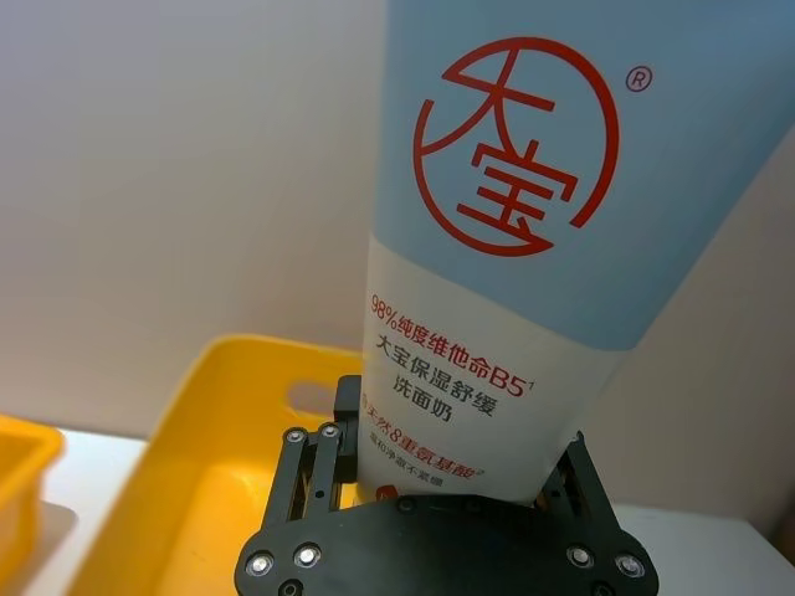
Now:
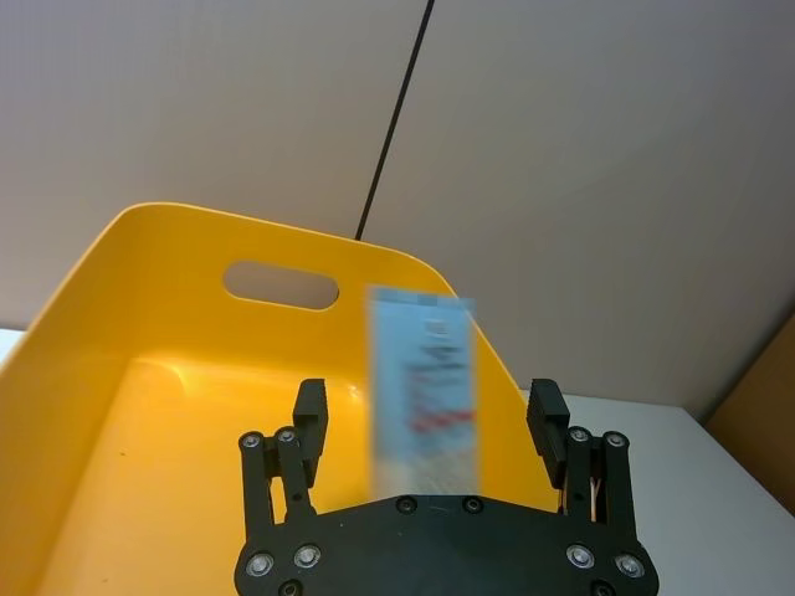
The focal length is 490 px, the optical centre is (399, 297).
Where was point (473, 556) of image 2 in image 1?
on the gripper
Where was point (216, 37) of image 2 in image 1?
[286, 211]
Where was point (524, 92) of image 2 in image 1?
hidden
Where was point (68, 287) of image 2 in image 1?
[170, 411]
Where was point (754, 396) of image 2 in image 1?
out of view
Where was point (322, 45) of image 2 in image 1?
[366, 210]
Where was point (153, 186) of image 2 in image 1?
[232, 322]
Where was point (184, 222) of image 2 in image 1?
[255, 351]
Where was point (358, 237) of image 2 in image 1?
hidden
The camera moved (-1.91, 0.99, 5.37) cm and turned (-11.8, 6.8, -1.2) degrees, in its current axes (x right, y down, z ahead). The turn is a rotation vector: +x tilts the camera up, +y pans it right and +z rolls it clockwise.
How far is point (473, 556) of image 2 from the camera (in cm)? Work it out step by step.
Same point in image 1: it moves with the camera, so can't triangulate
Estimated depth ≈ 10.7 cm
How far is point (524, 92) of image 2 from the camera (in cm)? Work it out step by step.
Same point in image 1: hidden, so can't triangulate
Estimated depth ≈ 32.5 cm
